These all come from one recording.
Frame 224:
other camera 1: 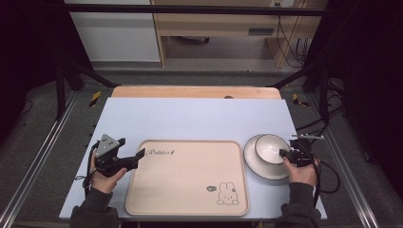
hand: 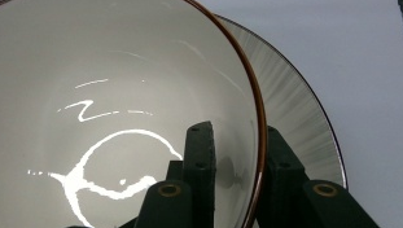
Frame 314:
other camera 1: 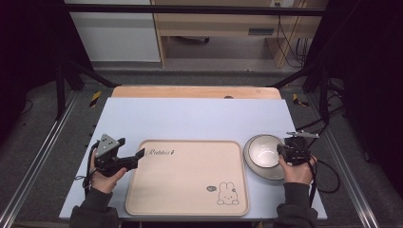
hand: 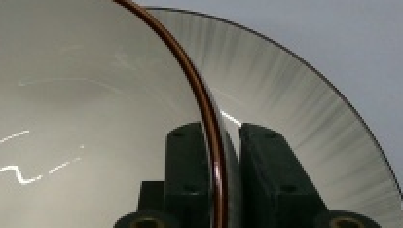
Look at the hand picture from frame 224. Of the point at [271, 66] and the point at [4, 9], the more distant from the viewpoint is the point at [271, 66].
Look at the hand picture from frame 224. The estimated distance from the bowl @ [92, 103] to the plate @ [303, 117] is 9.0 cm.
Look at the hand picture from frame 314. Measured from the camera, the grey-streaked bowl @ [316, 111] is 15.5 cm away.
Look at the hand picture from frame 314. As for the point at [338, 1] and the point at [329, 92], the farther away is the point at [338, 1].
